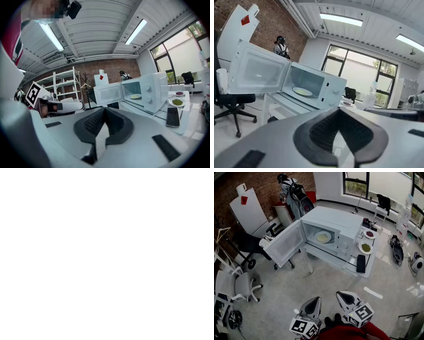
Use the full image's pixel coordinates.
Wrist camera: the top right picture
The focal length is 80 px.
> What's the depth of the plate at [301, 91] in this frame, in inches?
23.6 in
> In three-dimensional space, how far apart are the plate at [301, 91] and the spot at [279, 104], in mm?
173 mm
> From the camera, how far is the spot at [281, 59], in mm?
470 mm
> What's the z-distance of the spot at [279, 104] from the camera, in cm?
50.9 cm
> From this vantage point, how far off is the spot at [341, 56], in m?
3.002 m
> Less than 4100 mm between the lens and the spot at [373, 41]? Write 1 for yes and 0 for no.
1
